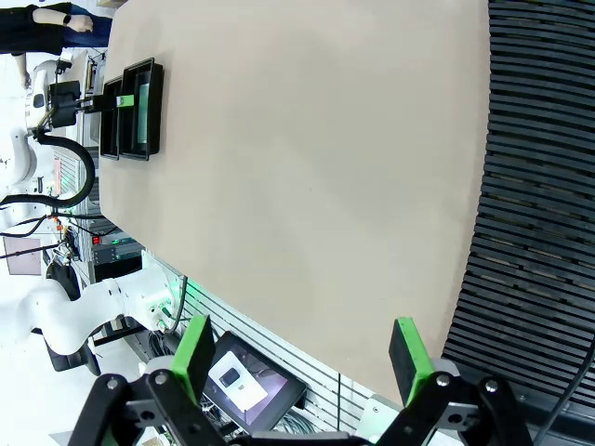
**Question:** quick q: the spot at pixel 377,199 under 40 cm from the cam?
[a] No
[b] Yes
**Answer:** b

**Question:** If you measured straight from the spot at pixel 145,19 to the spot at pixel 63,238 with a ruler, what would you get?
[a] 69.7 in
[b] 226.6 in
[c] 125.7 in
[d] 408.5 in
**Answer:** a

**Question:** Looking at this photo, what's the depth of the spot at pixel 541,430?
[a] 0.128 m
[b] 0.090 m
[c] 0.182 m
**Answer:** c

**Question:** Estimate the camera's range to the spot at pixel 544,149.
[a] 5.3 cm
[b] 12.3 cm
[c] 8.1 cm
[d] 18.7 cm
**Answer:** d

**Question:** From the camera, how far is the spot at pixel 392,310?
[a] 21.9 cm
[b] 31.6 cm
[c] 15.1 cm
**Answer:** b

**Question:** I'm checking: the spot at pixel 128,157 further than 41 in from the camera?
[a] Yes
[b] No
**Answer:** b

